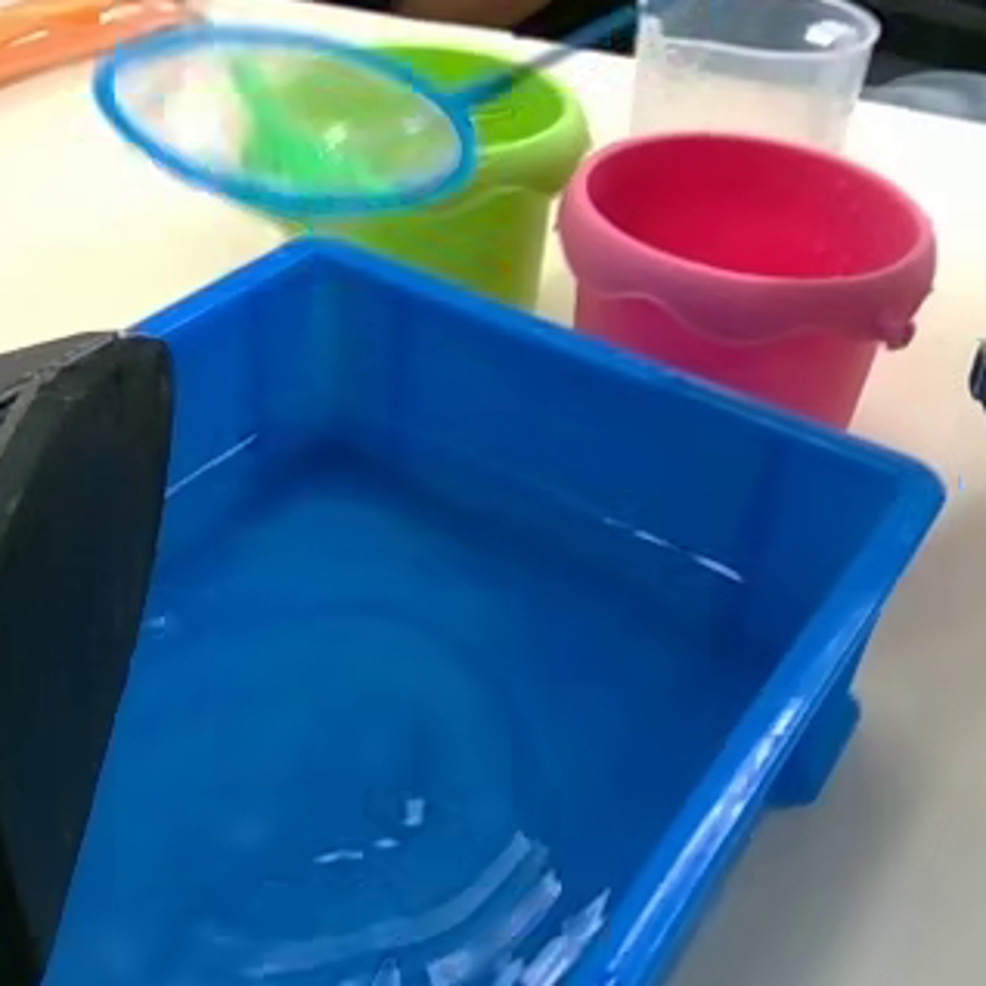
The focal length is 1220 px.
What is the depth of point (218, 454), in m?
0.337
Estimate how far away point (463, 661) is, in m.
0.306
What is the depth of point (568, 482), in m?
0.325
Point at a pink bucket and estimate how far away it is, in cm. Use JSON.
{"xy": [692, 230], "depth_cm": 40.7}
